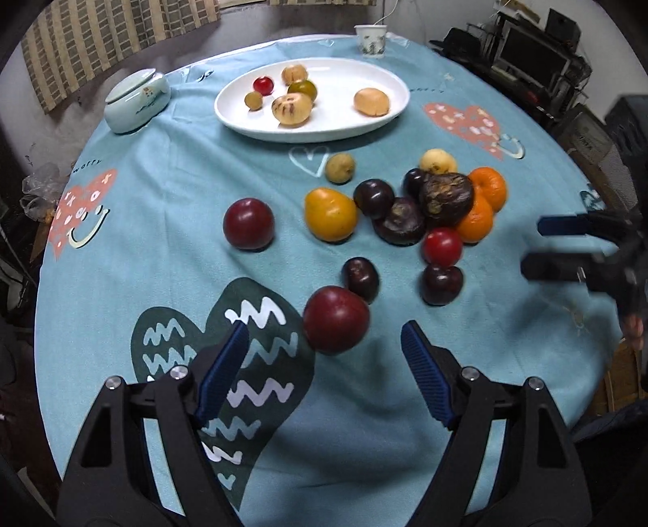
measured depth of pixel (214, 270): 17 cm.
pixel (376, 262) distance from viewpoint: 18 cm.
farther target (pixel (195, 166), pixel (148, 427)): Pixel (195, 166).
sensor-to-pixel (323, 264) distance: 18 cm.
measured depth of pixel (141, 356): 14 cm.
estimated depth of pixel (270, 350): 15 cm.
